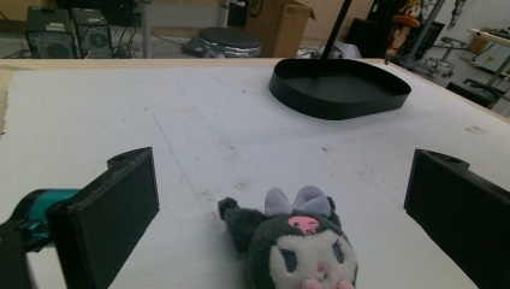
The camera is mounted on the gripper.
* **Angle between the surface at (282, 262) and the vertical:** 62 degrees
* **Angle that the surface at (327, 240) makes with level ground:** 3 degrees
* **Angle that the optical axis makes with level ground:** 36 degrees
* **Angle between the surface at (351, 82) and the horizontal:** 1 degree
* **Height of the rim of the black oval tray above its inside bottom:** 2.8 cm
